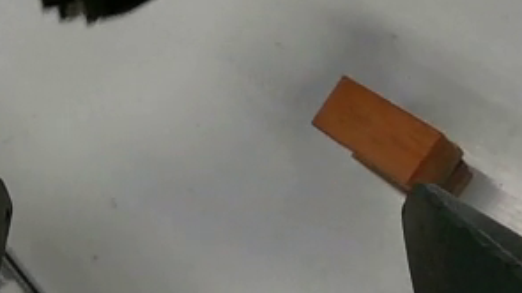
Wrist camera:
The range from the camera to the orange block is 12 inches.
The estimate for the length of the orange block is 3 inches.
